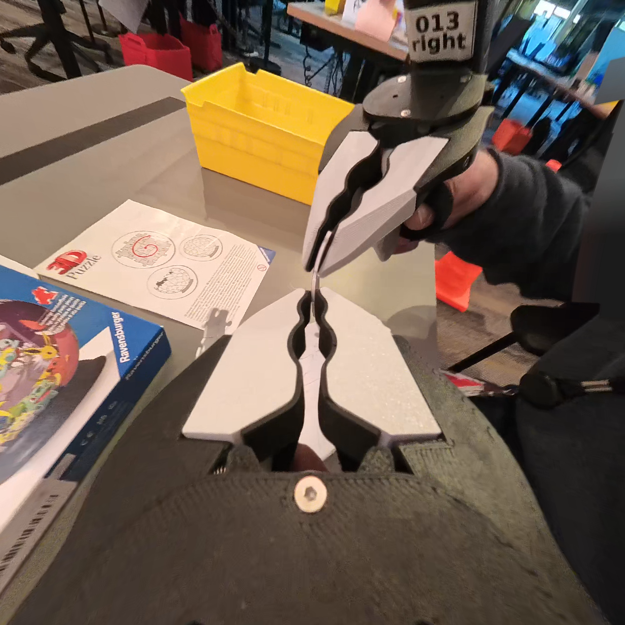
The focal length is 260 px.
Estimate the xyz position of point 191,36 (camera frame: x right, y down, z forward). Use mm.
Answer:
(-1127, -2577, 2449)

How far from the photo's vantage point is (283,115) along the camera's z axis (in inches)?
20.20

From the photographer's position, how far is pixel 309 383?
25.9 centimetres

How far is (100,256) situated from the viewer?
290 mm

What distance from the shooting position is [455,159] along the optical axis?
0.137 metres

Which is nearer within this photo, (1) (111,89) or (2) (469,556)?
(2) (469,556)

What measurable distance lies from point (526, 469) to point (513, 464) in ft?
0.702

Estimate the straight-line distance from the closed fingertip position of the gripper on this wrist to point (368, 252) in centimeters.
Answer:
29.7

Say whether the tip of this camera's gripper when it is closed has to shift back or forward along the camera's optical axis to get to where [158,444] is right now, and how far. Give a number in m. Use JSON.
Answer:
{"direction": "back", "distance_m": 0.082}

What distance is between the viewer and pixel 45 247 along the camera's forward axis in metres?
0.281

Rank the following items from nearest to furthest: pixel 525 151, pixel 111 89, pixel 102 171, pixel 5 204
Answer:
pixel 5 204, pixel 102 171, pixel 111 89, pixel 525 151

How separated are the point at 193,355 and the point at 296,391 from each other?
0.693 feet

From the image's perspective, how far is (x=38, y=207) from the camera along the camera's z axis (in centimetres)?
31.0

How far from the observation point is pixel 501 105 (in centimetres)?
408.7

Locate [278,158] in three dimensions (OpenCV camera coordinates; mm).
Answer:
(-51, -229, 390)

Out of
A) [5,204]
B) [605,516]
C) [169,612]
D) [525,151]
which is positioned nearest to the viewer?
[169,612]

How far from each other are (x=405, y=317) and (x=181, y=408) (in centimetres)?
32.3

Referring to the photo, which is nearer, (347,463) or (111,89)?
(347,463)

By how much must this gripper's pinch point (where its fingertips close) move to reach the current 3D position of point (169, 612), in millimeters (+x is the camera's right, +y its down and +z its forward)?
(-20, 53, -106)

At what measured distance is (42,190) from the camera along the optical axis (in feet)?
1.067

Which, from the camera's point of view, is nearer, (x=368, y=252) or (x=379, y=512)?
(x=379, y=512)

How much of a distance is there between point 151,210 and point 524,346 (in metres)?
0.491

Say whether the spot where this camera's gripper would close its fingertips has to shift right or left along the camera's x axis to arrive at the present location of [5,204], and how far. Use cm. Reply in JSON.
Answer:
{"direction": "left", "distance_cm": 35.2}

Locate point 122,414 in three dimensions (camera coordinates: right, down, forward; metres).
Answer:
(-0.146, 0.079, 0.202)

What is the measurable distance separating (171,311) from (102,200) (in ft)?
0.668

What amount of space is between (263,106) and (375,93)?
435 millimetres

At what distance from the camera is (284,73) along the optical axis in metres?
3.259
